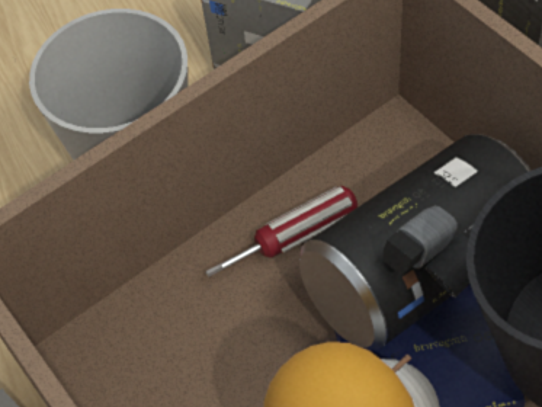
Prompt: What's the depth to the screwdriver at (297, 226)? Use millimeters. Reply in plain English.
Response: 611 mm from the camera.

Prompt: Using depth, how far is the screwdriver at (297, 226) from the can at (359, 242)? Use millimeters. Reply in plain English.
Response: Best guess: 89 mm.

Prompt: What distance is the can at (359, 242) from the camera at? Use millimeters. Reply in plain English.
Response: I'd estimate 527 mm.

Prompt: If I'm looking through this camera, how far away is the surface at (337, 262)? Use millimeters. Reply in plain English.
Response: Looks like 523 mm.

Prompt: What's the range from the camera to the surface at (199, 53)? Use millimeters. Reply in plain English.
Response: The camera is 717 mm from the surface at (199, 53).

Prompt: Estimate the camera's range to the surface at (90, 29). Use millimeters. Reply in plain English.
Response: The depth is 610 mm.

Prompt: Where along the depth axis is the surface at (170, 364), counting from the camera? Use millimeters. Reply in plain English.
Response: Roughly 590 mm from the viewpoint.

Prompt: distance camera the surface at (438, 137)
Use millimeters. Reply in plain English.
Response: 661 mm or so.

